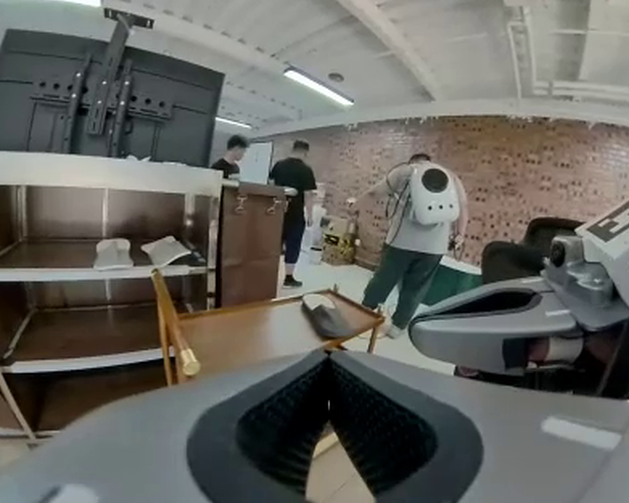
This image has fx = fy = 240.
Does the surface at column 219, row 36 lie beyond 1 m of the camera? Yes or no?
yes
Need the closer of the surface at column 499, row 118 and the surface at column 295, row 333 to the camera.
surface at column 295, row 333
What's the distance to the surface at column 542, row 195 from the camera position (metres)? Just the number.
1.95
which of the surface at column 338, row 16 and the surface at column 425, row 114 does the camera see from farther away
surface at column 425, row 114
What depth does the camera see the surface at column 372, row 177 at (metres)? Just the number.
3.09
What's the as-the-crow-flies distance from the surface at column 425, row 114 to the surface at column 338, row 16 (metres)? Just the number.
1.61
